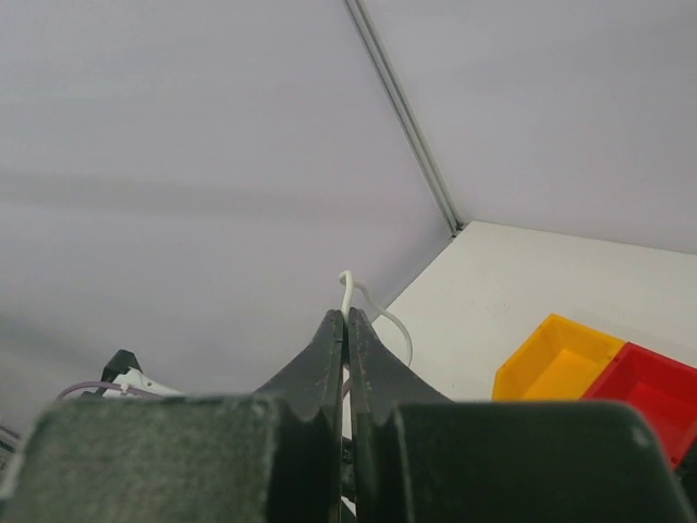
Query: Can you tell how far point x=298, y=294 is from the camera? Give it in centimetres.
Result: 99.0 centimetres
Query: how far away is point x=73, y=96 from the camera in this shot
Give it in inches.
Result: 26.8 inches
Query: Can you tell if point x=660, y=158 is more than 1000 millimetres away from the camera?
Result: no
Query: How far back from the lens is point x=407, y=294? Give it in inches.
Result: 41.0 inches
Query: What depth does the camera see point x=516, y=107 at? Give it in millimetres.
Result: 795 millimetres
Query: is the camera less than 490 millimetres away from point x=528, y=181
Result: no
